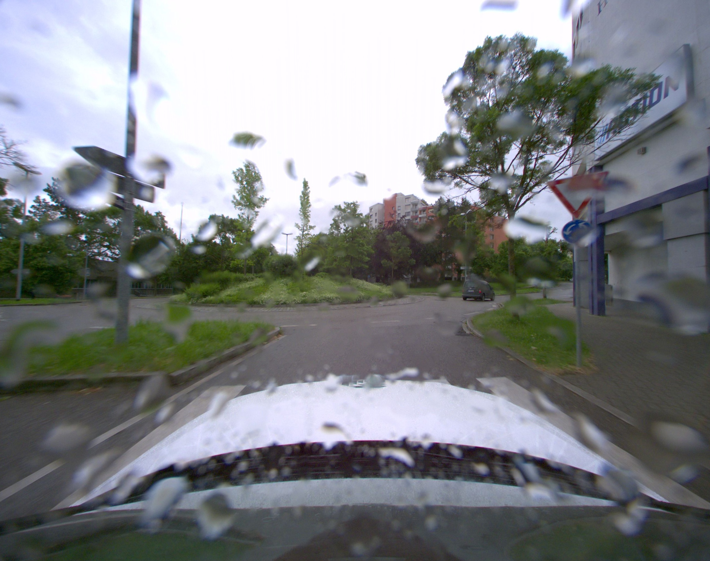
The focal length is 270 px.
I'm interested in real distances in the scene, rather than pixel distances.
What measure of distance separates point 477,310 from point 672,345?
820cm

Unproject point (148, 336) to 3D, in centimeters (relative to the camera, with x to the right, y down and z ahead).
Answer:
(-396, 107, 497)

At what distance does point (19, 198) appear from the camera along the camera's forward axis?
14529 mm

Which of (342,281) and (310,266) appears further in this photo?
(310,266)

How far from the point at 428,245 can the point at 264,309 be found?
51592 mm

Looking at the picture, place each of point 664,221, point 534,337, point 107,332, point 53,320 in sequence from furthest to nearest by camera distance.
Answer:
point 53,320, point 664,221, point 534,337, point 107,332

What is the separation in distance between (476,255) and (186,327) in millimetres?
44862

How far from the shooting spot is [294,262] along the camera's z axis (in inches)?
875

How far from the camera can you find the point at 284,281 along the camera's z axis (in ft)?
66.0

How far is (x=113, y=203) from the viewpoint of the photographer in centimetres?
456

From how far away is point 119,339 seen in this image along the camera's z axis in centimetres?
478

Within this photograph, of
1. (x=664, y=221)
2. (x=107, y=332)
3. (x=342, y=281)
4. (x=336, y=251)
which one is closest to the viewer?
(x=107, y=332)

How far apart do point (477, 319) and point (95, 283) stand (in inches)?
2556

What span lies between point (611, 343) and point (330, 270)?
21031mm

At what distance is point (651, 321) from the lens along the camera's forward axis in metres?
10.4

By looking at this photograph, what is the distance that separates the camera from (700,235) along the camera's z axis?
8.33 m

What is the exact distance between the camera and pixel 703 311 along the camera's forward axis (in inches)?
323

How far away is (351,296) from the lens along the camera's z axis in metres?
17.5

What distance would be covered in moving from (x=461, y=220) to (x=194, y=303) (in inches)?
636

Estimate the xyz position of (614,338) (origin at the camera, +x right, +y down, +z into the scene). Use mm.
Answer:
(6790, 1555, 7083)

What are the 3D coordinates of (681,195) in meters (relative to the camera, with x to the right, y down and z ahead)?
(10.67, -2.74, 8.83)

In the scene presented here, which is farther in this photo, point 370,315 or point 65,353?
point 370,315

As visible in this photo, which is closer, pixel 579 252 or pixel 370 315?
pixel 370 315
